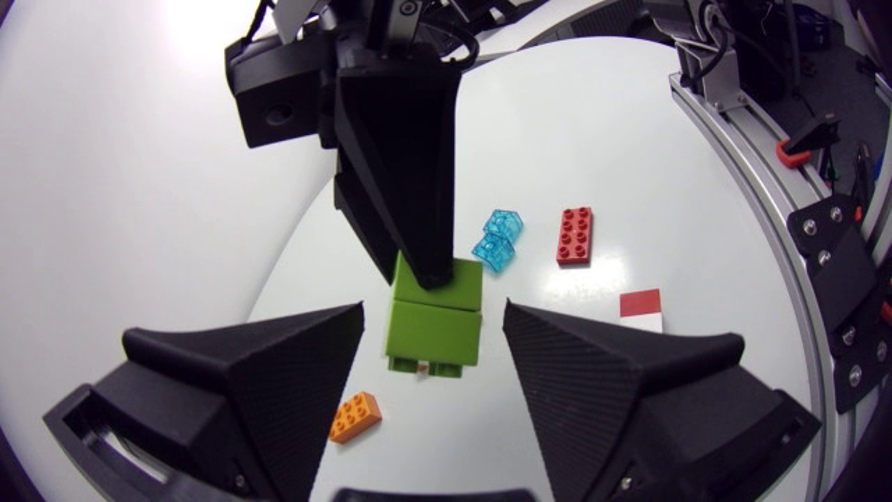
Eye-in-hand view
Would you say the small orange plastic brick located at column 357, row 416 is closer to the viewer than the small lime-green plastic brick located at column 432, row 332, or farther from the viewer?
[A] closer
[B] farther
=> B
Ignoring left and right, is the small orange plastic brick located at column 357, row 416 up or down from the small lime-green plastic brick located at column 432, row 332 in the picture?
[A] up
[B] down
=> B
